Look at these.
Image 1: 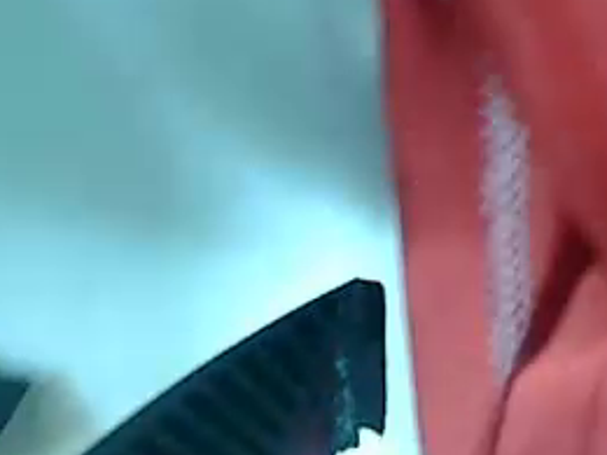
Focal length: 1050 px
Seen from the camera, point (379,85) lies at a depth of 0.129 m.
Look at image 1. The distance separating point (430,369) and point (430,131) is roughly 0.037 m.
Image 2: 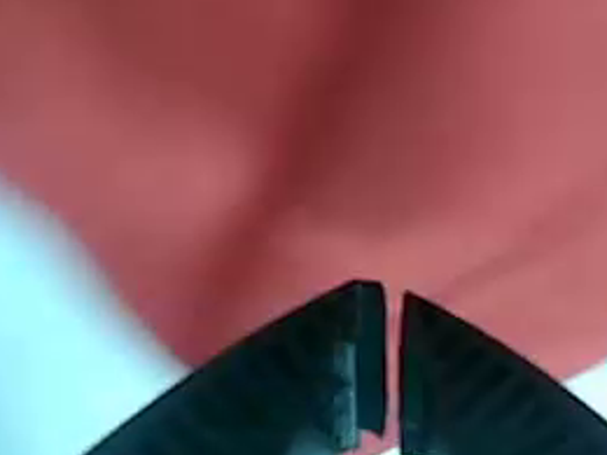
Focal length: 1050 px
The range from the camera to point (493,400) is 0.112 m.
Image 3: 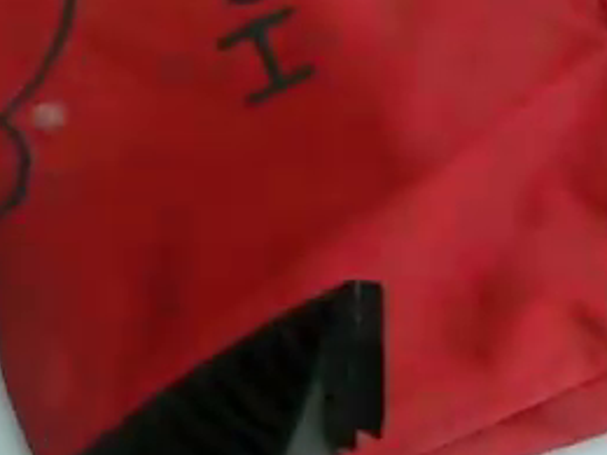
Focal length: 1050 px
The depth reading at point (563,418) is 0.219 m.
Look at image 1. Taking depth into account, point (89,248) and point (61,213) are 0.006 m apart.
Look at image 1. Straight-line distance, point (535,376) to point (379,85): 0.051 m.
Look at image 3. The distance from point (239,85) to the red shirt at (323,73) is 0.018 m.
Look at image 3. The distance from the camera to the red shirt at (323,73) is 0.210 m.
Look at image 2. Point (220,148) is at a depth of 0.172 m.
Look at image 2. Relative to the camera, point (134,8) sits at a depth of 0.164 m.
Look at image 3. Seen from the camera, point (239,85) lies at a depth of 0.216 m.
